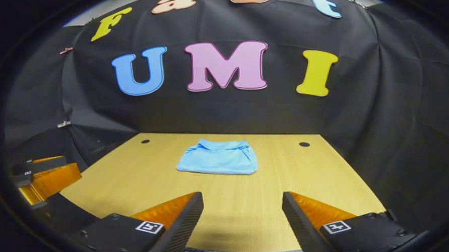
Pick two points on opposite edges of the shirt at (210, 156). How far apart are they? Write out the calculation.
Physical span ~ 32.2 cm
Opposite edges: (183, 155), (257, 158)
Apparent span = sqrt((257 - 183)**2 + (158 - 155)**2) = 74 px
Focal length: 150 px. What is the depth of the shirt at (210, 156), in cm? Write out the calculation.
Depth = focal length * physical span / apparent span = 150 * 32.2 / 74 = 65.3 cm
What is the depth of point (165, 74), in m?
0.605
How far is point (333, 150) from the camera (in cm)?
69.8
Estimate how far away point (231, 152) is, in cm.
68.1
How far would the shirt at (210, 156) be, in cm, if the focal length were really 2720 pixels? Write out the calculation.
Depth = focal length * physical span / apparent span = 2720 * 32.2 / 74 = 1183.6 cm
